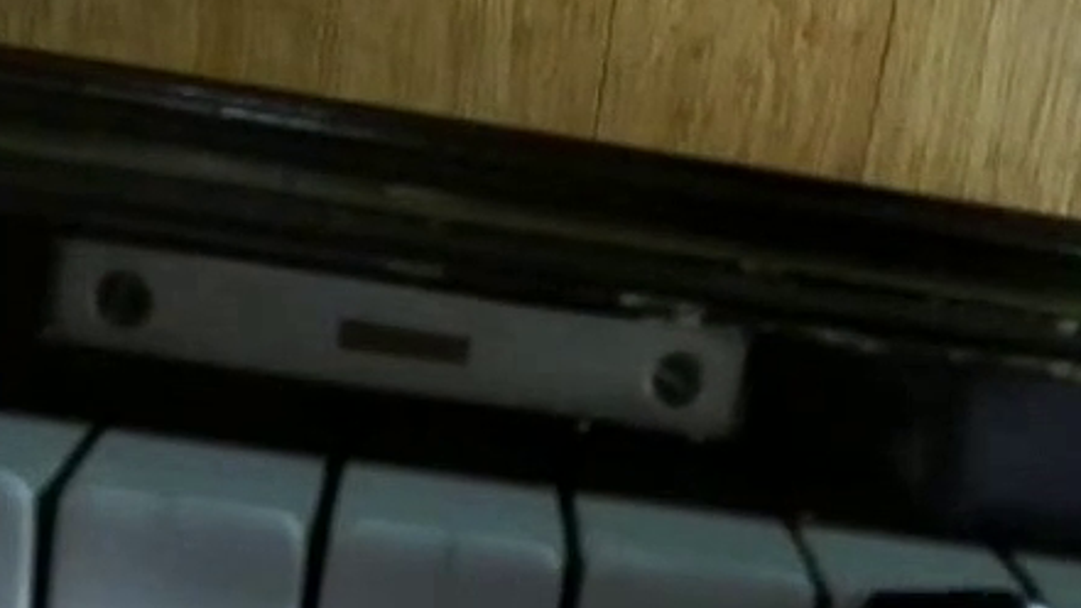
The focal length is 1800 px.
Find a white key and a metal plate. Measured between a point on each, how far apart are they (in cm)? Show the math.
White key: pixel (910, 567), depth ≈ 17.9 cm
Metal plate: pixel (403, 339), depth ≈ 17.9 cm
Offset in the image plane ≈ 5.5 cm
Depth offset = 17.9 − 17.9 = 0.0 cm
Distance = √(offset in the image plane² + depth offset²) = √(5.5² + 0.0²) = 5.5 cm
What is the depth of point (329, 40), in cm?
86.9
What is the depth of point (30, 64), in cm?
21.2
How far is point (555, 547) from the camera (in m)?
0.17
